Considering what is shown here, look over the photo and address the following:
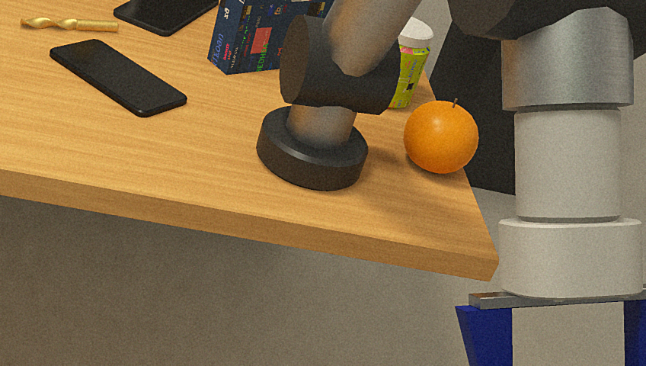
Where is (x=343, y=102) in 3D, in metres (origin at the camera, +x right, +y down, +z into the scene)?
(0.018, -0.073, 0.759)

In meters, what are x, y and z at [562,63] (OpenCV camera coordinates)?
(0.112, -0.056, 0.389)

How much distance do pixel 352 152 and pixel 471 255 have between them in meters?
0.149

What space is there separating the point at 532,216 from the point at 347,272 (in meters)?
1.426

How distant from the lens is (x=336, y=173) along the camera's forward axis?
78.5 cm

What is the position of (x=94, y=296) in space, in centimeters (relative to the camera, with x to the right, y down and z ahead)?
(-42.2, 21.1, 154.4)

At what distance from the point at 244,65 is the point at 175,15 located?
132 millimetres

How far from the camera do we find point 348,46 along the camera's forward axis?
0.715 metres

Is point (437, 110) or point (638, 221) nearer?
point (638, 221)

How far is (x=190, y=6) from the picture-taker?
1053 mm

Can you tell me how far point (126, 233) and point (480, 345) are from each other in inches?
55.15

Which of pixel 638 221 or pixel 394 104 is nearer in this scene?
pixel 638 221

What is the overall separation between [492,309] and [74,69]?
579mm

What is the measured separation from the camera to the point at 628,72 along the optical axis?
15.72 inches

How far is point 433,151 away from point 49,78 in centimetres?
39.0

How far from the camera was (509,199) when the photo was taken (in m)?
2.300

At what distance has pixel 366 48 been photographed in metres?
0.712

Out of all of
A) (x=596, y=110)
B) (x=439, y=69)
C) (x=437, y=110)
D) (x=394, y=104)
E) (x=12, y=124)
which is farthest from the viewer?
(x=439, y=69)

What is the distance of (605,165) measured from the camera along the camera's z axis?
1.302ft

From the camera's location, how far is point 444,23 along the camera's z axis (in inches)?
132.54

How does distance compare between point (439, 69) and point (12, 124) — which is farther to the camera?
point (439, 69)

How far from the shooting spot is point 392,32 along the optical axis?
0.701m

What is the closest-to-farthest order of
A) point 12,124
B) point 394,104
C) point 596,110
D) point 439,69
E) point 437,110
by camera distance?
point 596,110, point 12,124, point 437,110, point 394,104, point 439,69
